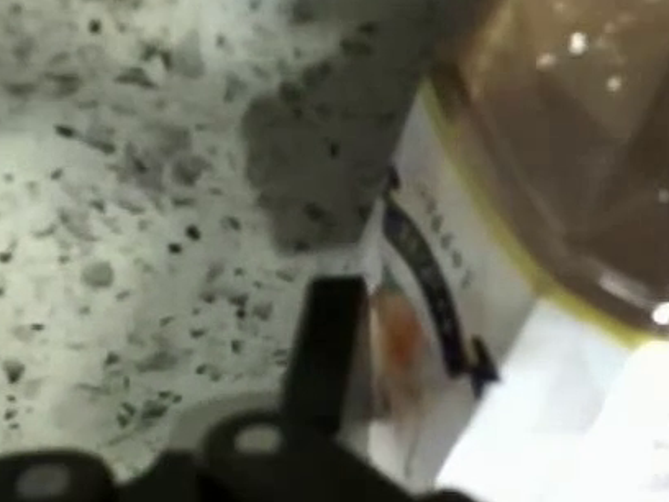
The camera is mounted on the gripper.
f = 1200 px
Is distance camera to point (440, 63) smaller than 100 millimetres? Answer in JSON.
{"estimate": false}
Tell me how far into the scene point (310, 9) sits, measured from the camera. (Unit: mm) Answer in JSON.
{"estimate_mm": 154}
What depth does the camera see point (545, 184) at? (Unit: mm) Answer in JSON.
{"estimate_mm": 141}
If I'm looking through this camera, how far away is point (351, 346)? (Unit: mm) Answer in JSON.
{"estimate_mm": 137}
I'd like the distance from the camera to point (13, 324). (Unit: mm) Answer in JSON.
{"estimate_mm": 177}
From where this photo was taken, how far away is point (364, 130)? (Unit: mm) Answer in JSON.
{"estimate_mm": 169}
